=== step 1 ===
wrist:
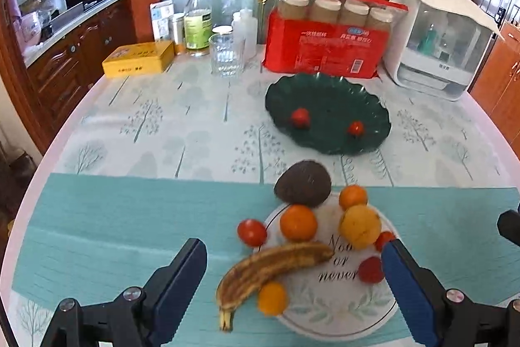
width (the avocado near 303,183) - 2.4 inches
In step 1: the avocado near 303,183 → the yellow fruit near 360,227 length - 3.4 inches
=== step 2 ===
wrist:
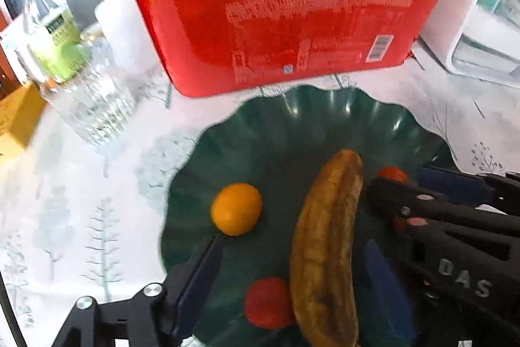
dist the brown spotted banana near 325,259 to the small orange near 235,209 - 2.6 inches
